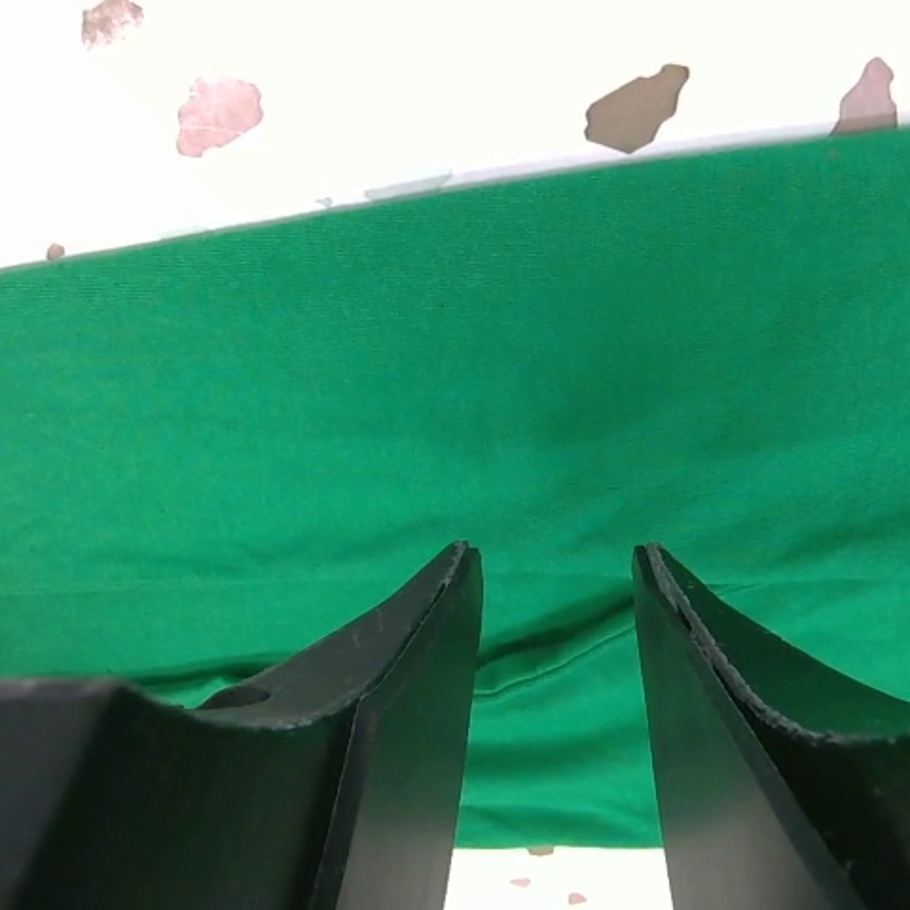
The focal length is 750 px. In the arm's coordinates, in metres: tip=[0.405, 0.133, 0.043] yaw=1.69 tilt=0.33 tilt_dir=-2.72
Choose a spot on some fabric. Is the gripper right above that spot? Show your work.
Fabric: at (838, 368)
Spot straight below the gripper: (569, 474)
Offset right in the image ≈ 0.056 m
Offset up in the image ≈ 0.030 m
Image right, in the arm's axes = (cos(yaw), sin(yaw)) = (cos(1.69), sin(1.69)) = (-0.119, 0.993)
Image up, in the arm's axes = (-sin(yaw), cos(yaw)) = (-0.993, -0.119)
Move = offset right × image right + offset up × image up = 0.056 × (-0.119, 0.993) + 0.030 × (-0.993, -0.119) = (-0.036, 0.052) m
Target = tip + move = (0.405, 0.133) + (-0.036, 0.052) = (0.369, 0.185) m
Distance to move = √((-0.036)² + 0.052²) = 0.063 m
Lined up (within 0.02 m)? 0.063 ≥ 0.02, so no
